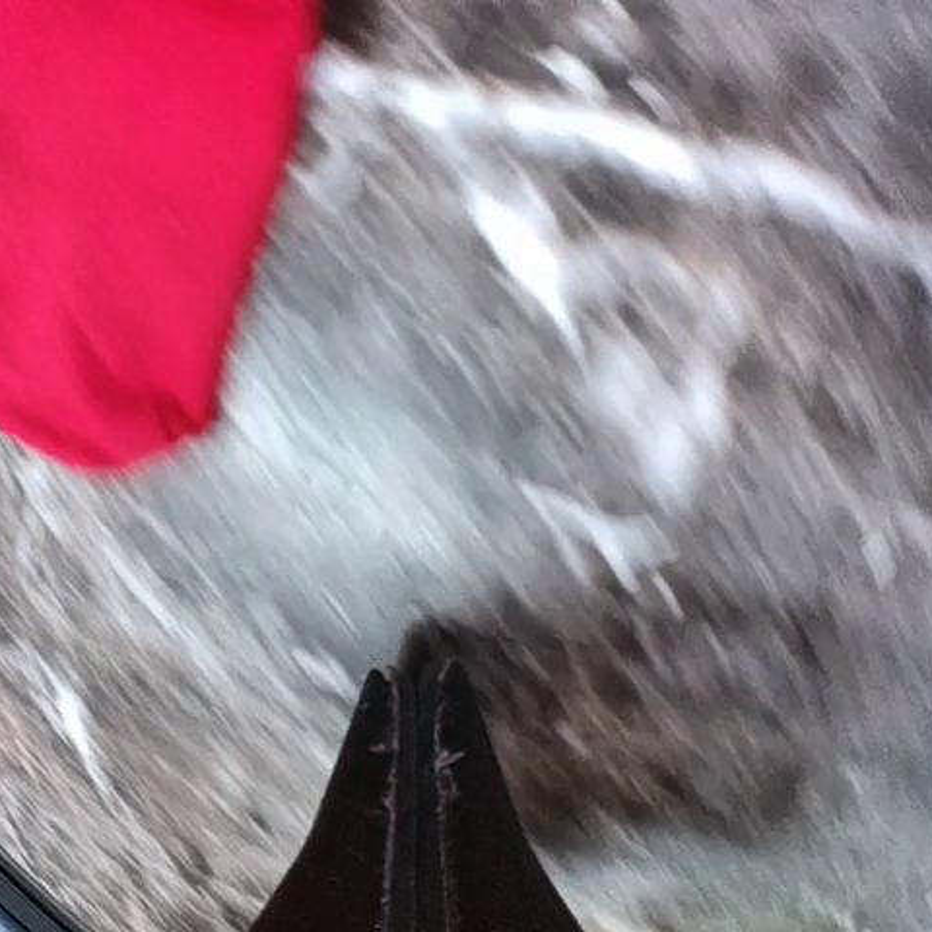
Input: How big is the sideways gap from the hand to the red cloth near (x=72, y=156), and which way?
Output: About 5.4 centimetres left.
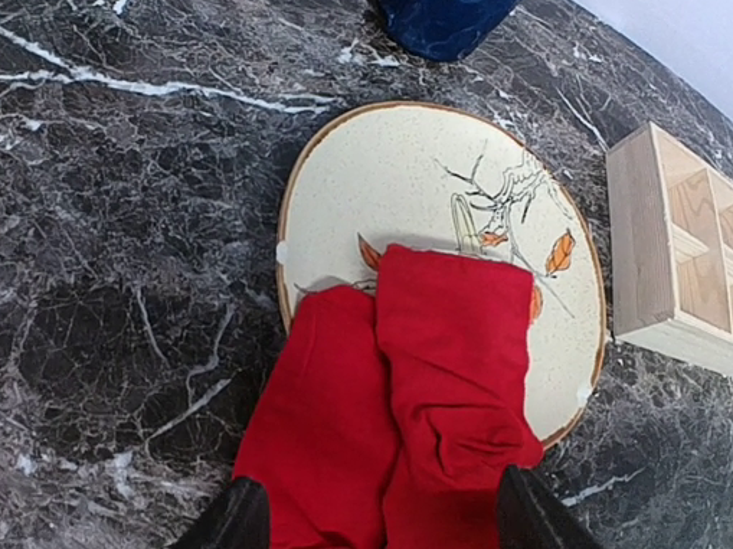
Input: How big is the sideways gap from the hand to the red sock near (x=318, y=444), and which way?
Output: About 2.5 centimetres left.
